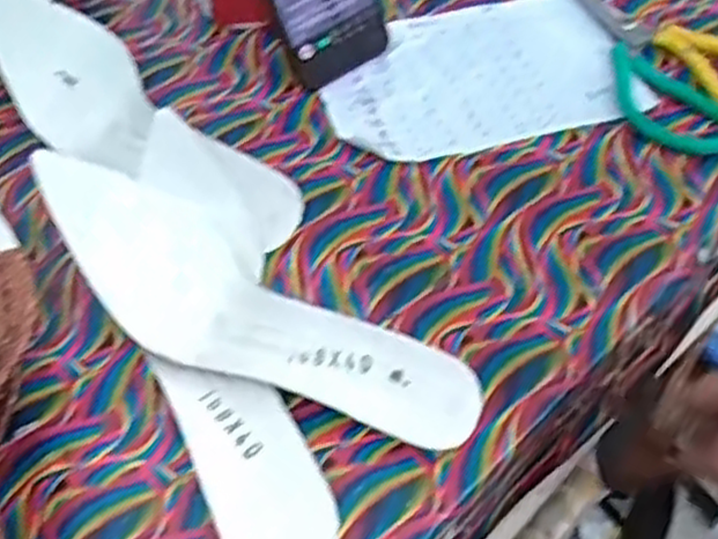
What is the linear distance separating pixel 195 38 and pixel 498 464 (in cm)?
37.9

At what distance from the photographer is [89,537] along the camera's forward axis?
388 millimetres

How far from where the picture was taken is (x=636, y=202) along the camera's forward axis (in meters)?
0.49

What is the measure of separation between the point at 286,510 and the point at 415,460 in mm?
67

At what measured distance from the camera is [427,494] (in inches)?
15.38

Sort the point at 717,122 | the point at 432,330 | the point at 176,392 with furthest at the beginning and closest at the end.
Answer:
the point at 717,122, the point at 432,330, the point at 176,392

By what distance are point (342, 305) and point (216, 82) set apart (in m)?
0.21

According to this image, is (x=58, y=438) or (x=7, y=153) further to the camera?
(x=7, y=153)

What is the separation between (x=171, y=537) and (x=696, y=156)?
37.8 cm

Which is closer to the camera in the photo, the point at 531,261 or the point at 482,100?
the point at 531,261

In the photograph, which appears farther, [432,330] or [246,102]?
[246,102]

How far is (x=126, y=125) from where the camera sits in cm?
52.4

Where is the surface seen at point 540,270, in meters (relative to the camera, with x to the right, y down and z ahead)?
(0.103, 0.000, 0.467)

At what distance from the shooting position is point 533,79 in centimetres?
55.6

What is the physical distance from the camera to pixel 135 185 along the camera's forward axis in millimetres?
453

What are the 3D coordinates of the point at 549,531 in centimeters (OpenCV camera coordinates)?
(21.4, 29.3, 92.7)

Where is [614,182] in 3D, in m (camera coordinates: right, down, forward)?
(0.157, -0.054, 0.506)

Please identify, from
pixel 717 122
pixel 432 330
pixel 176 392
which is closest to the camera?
pixel 176 392

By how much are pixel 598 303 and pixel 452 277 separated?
0.263 ft

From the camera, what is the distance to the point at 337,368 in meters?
0.41

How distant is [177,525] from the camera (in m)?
0.39

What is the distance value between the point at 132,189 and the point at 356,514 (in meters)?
0.21

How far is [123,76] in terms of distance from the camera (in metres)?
0.54
